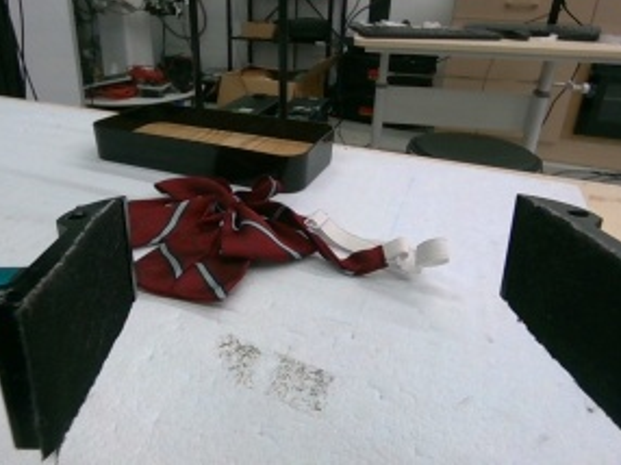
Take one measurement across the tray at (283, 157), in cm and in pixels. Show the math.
True size ≈ 20.1 cm
Edges: (93, 131), (328, 159)
Size in pixels = √((328 - 93)² + (159 - 131)²) = 237 px
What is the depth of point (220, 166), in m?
0.365
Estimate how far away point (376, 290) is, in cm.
24.3
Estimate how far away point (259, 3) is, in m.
3.382
